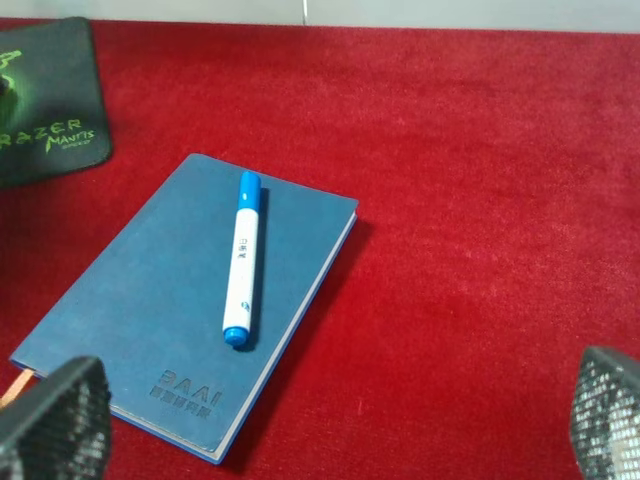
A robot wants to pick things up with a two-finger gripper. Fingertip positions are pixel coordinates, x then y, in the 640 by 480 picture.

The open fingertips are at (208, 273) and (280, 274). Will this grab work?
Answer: Yes

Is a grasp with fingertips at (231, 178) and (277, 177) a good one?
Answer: No

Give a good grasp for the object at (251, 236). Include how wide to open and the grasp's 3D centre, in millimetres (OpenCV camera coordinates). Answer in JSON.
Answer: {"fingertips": [[220, 255], [272, 253]], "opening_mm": 37, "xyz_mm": [-51, 8, 426]}

